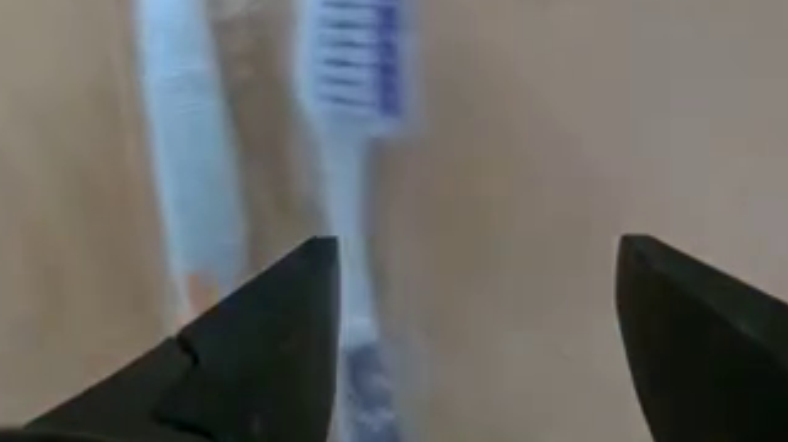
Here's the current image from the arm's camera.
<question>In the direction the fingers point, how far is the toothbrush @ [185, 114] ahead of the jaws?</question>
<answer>1.3 cm</answer>
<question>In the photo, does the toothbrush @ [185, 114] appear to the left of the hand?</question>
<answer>yes</answer>
